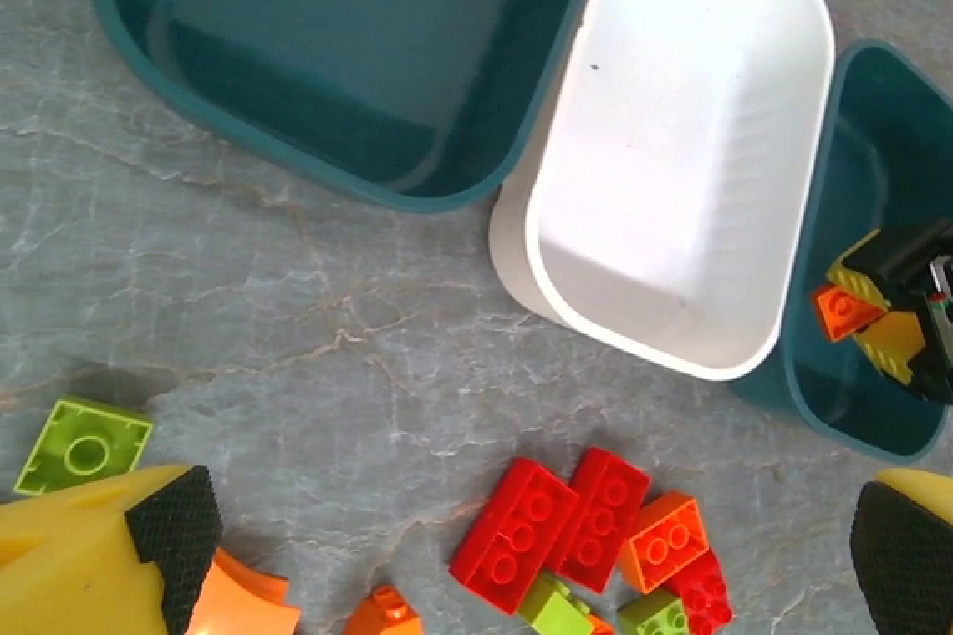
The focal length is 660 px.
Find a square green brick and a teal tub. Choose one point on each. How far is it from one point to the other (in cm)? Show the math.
Square green brick: at (656, 620), depth ≈ 34.7 cm
Teal tub: at (358, 15), depth ≈ 30.8 cm
Offset in the image plane ≈ 34.1 cm
Depth offset = 34.7 - 30.8 = 3.9 cm
Straight-line distance = sqrt(offset in the image plane^2 + depth offset^2) = sqrt(34.1^2 + 3.9^2) = 34.3 cm
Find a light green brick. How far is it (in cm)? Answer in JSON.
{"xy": [552, 609], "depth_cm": 30.4}
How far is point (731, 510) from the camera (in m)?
0.405
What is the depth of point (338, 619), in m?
0.287
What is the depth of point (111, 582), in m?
0.072
